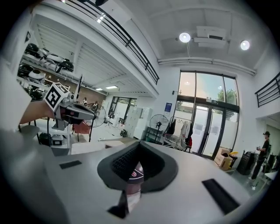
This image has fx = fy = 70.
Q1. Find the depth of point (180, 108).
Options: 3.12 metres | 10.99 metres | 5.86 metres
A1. 3.12 metres

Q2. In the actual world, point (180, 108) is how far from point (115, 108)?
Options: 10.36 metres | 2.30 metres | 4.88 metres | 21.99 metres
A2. 4.88 metres

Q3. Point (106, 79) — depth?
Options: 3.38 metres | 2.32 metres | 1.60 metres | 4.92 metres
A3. 3.38 metres

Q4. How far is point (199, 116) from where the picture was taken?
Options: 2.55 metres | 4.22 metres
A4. 2.55 metres

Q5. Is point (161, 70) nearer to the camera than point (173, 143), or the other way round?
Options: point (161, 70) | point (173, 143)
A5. point (173, 143)

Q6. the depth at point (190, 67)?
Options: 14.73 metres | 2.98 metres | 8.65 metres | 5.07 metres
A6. 2.98 metres

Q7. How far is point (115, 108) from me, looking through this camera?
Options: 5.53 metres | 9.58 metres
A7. 5.53 metres

